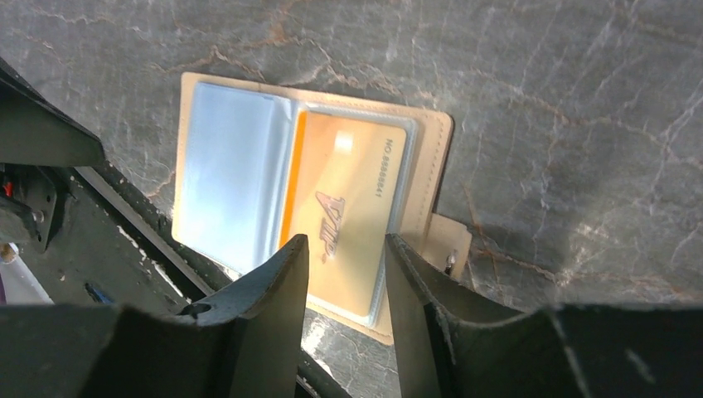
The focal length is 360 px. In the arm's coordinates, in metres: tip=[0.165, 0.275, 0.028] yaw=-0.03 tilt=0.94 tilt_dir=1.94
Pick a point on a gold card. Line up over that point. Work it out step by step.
Gold card: pixel (347, 149)
Going straight down, the gripper lands at: (358, 238)
Gap right in the picture ≈ -0.005 m
Gap up in the picture ≈ 0.039 m
Picture right, in the arm's axes = (cos(yaw), sin(yaw)) = (cos(-0.03), sin(-0.03)) = (1.000, -0.030)
Picture up, in the arm's axes = (-sin(yaw), cos(yaw)) = (0.030, 1.000)
Move = gap right × picture right + gap up × picture up = -0.005 × (1.000, -0.030) + 0.039 × (0.030, 1.000) = (-0.004, 0.039) m
Target = tip + move = (0.165, 0.275) + (-0.004, 0.039) = (0.161, 0.314) m
Distance to move = √((-0.004)² + 0.039²) = 0.039 m
Lined up to begin with (within 0.02 m)? 0.039 ≥ 0.02, so no
